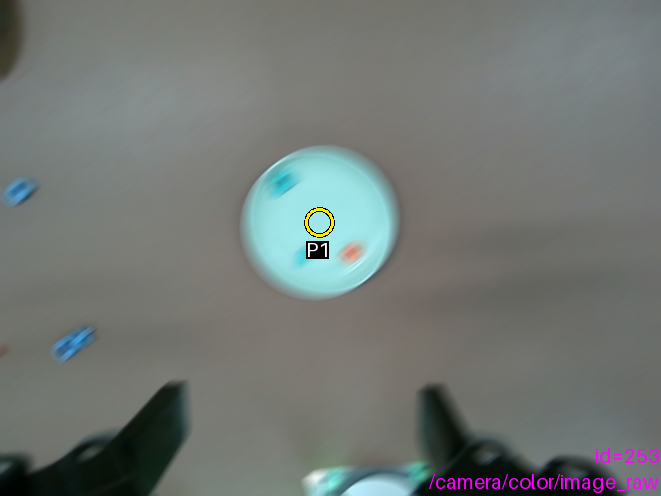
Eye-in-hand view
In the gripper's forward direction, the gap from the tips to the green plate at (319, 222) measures 39.9 centimeters.
